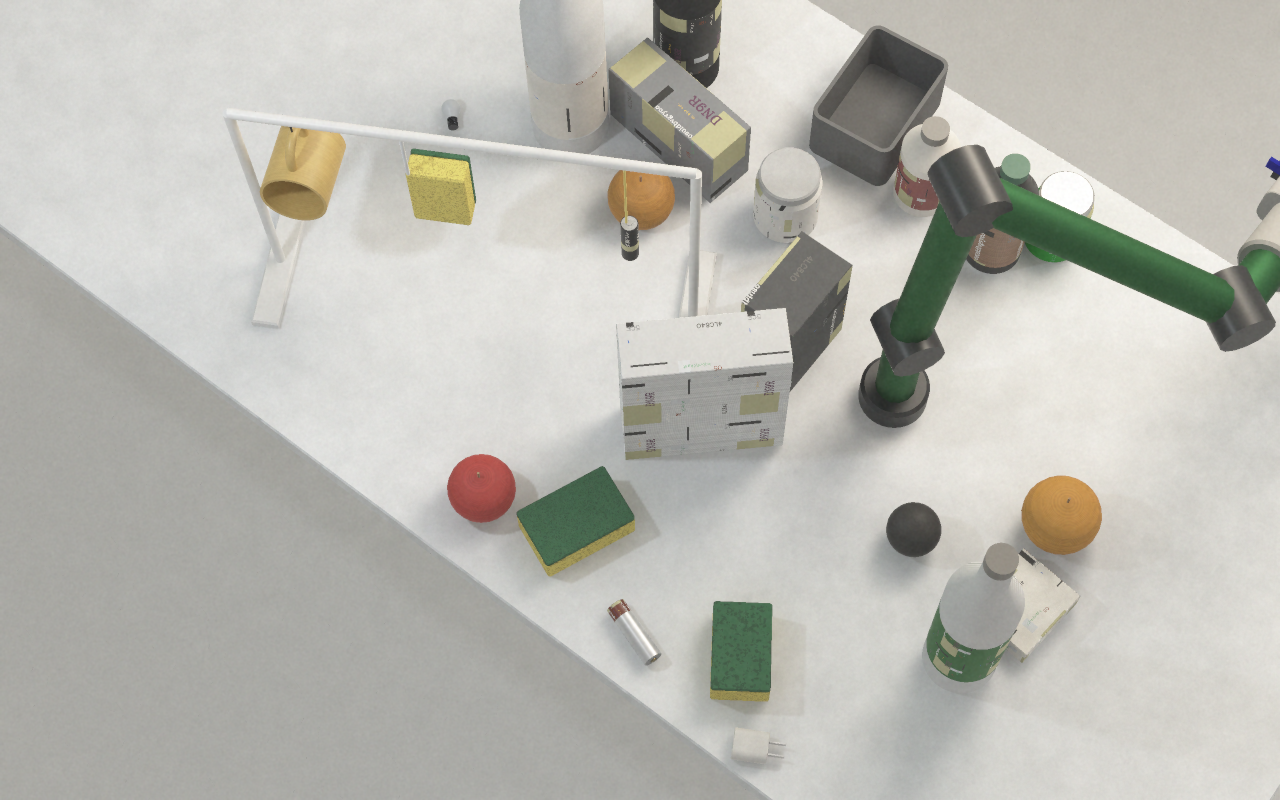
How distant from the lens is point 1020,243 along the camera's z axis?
227.7 centimetres

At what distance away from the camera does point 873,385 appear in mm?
2233

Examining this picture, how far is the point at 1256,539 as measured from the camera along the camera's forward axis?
7.203 feet

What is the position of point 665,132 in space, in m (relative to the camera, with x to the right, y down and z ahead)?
(0.028, -0.295, 2.323)

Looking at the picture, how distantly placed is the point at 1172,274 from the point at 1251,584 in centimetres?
41.5

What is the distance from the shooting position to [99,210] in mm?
2370

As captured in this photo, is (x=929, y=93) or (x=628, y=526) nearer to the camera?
(x=628, y=526)

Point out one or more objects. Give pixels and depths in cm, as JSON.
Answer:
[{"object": "battery", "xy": [629, 238], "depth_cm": 213.8}, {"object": "bulb", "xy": [451, 113], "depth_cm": 239.4}]

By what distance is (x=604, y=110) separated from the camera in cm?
234.7

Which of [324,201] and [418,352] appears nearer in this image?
[324,201]

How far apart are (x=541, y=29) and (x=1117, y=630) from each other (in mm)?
855

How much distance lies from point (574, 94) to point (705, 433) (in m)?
0.397

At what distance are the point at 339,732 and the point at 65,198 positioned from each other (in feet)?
3.199

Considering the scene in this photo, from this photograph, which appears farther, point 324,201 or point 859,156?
point 859,156

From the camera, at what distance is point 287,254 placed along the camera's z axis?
91.77 inches

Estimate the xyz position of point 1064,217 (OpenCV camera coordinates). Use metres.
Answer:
(0.381, -0.164, 1.889)

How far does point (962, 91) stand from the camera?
3435 millimetres

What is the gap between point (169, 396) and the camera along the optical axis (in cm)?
323.2
